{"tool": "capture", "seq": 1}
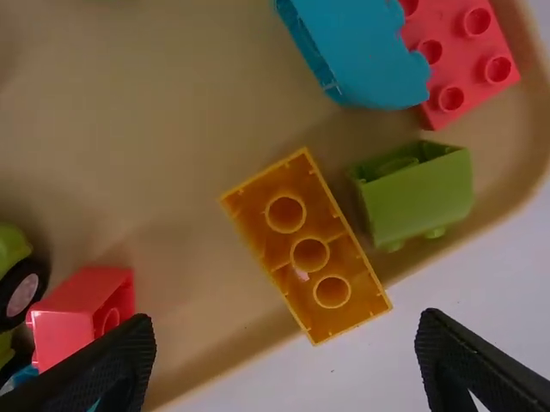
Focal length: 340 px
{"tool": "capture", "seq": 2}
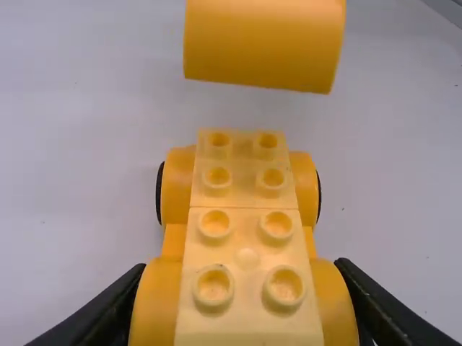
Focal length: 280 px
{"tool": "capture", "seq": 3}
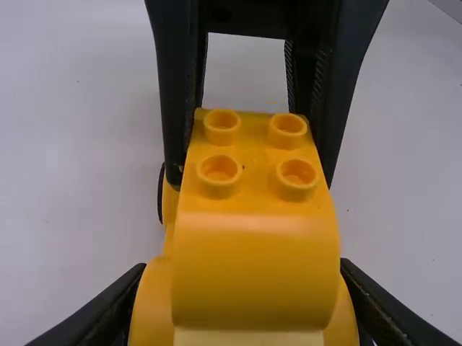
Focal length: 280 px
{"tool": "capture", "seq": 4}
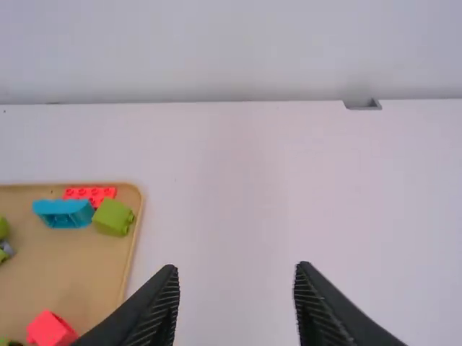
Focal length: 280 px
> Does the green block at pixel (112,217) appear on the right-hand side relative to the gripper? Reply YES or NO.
NO
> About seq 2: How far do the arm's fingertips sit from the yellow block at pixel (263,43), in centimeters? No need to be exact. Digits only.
7
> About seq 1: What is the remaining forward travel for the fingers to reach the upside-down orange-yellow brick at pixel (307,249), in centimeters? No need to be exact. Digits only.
3
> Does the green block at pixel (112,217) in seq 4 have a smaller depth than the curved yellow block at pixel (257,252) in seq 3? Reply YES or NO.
NO
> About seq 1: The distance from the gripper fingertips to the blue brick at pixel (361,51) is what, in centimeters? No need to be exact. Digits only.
8
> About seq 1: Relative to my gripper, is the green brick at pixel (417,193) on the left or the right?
right
